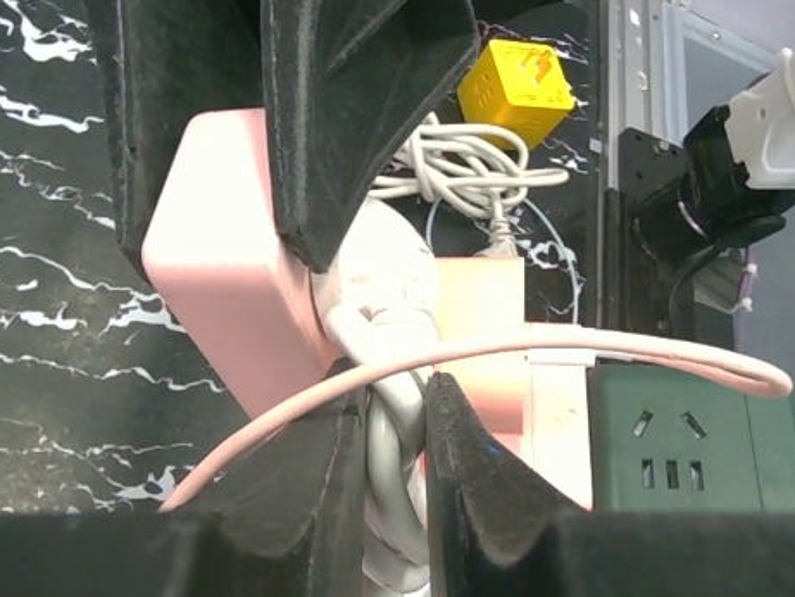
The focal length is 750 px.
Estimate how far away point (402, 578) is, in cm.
15.7
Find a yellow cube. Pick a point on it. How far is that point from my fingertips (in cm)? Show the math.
Where the fingertips would meet: pixel (395, 382), depth ~ 14.9 cm
Yellow cube: pixel (514, 92), depth ~ 54.3 cm
Forward = object depth - fingertip depth = 54.3 - 14.9 = 39.4 cm
Right of the fingertips ~ 8.1 cm
Down from the fingertips ~ -16.4 cm
Total distance = sqrt(forward**2 + right**2 + down**2) = sqrt(39.4**2 + 8.1**2 + (-16.4)**2) = 43.4 cm
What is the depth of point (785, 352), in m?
0.650
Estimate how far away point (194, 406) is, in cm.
43.4
